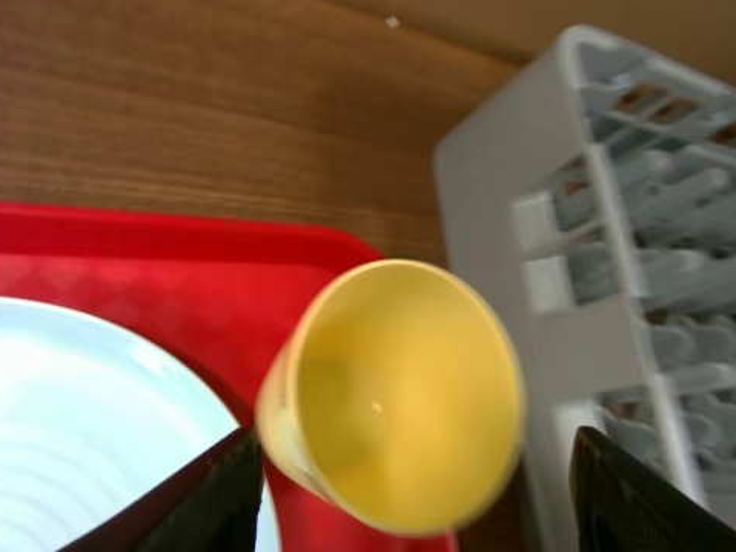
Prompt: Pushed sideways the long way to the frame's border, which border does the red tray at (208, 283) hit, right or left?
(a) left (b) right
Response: (b)

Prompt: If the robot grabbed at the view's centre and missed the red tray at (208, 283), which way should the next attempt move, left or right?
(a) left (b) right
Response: (a)

